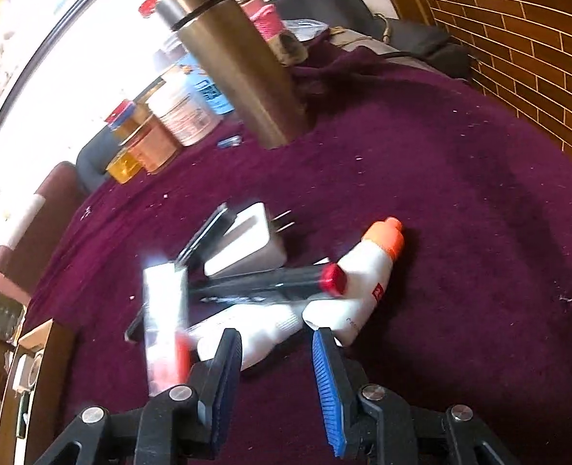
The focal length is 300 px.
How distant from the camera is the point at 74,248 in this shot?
1.673ft

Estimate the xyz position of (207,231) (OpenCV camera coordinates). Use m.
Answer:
(-0.051, -0.001, 0.191)

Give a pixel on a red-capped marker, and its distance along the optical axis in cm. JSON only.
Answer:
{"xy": [272, 281], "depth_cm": 14.6}

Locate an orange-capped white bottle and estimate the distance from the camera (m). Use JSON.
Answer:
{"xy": [359, 281], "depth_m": 0.133}

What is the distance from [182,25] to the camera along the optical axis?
0.670ft

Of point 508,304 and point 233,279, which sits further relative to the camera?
point 233,279

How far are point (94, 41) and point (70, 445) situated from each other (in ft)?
6.283

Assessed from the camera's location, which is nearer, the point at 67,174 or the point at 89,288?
the point at 89,288

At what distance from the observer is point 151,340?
0.168 metres

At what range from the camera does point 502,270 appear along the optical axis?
0.378ft

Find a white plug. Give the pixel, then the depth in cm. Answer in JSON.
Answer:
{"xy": [248, 242], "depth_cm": 18.6}

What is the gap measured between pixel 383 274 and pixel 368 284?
0.035 feet

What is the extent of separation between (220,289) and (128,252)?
230mm

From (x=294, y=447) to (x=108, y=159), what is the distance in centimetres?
175.2

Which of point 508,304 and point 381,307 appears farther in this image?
point 381,307

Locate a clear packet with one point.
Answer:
[165,324]

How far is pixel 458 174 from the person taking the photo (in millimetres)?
161

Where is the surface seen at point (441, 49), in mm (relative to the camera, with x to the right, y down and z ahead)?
(534, -645, 784)

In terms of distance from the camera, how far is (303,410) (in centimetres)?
12.4

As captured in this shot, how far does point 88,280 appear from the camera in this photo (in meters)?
0.364

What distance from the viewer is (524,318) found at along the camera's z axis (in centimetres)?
9.6
